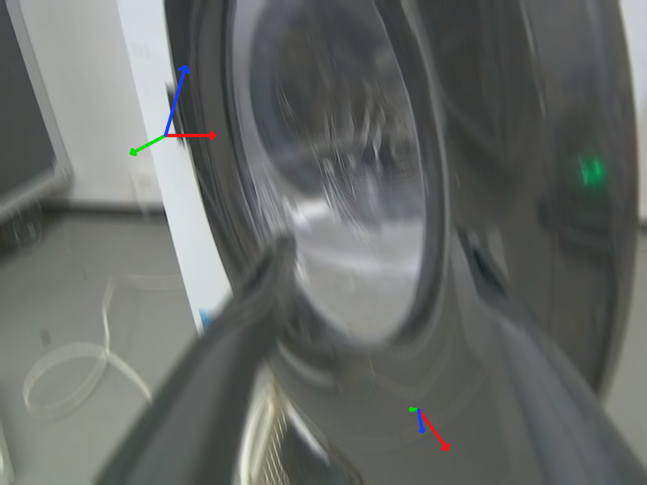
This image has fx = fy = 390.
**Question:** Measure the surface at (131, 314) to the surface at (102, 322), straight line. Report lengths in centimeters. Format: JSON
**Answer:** {"value_cm": 5.5}

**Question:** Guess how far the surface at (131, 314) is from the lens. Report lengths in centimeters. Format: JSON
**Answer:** {"value_cm": 90.6}

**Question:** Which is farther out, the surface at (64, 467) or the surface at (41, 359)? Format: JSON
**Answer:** {"value": "surface at (41, 359)"}

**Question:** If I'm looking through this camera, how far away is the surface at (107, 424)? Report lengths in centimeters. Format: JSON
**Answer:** {"value_cm": 68.3}

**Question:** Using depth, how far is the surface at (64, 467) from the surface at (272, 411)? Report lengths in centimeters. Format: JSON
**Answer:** {"value_cm": 35.7}

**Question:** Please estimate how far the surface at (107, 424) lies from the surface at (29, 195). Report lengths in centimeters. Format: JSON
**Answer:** {"value_cm": 73.5}

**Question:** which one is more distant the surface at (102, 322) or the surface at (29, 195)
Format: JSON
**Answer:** {"value": "surface at (29, 195)"}

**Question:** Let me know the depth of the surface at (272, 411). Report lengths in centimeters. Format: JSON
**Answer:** {"value_cm": 50.8}

